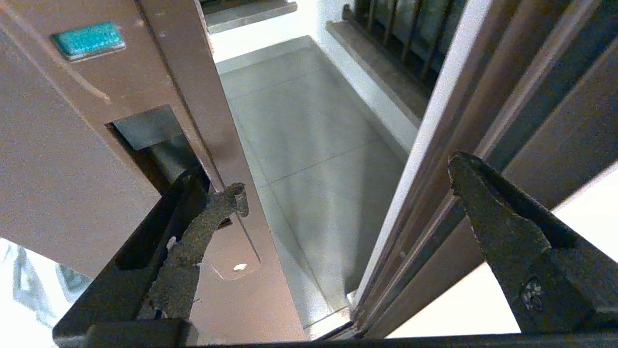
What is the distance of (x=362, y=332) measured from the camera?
105.3cm

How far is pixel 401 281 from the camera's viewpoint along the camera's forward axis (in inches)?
22.30

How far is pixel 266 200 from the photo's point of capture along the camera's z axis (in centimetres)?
137.0

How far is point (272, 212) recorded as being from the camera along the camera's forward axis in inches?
52.83

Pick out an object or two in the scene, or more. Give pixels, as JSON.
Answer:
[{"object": "barred window", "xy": [406, 29]}, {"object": "recessed black handle", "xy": [145, 131]}, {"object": "door jamb", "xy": [434, 169]}]
